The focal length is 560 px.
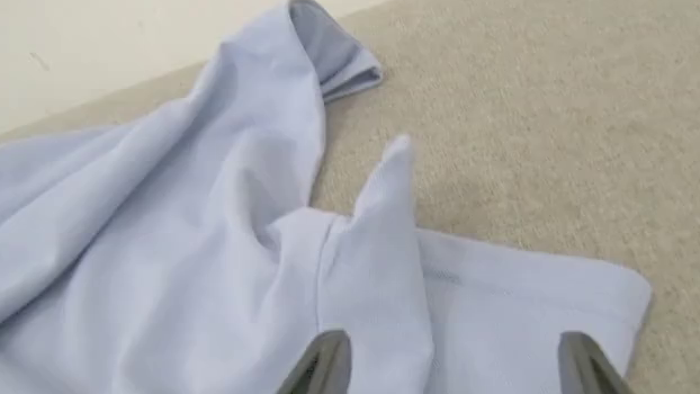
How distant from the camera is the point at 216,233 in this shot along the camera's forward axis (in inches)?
10.33

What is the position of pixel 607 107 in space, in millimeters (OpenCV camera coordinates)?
(121, -43, 254)

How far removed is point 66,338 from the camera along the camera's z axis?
0.25 m

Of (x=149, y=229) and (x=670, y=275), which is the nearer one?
(x=670, y=275)

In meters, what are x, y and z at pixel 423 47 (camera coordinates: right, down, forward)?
(0.045, -0.089, 0.347)

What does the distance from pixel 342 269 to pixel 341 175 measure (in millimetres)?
96

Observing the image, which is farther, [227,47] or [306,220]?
[227,47]

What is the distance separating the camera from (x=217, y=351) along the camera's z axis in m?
0.22

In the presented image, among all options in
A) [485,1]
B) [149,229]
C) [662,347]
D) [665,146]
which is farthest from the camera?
[485,1]

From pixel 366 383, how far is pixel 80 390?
0.12m

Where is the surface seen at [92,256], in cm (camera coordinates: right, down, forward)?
(-11.5, 2.8, 27.5)

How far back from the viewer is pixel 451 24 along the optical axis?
0.36 m

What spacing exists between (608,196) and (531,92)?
85 mm

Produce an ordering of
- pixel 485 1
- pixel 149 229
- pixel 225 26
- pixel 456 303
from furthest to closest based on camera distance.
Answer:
pixel 225 26
pixel 485 1
pixel 149 229
pixel 456 303

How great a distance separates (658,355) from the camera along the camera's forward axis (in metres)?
0.16

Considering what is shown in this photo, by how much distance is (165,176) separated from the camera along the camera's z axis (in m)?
0.30

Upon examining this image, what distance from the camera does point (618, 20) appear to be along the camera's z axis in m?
0.31

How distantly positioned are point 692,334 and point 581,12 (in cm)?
22.8

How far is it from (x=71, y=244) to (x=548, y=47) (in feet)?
0.85

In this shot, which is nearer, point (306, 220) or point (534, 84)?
point (306, 220)

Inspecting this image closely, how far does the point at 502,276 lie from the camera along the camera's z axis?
0.645 ft

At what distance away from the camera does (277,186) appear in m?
0.27

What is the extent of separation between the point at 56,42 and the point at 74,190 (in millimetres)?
358
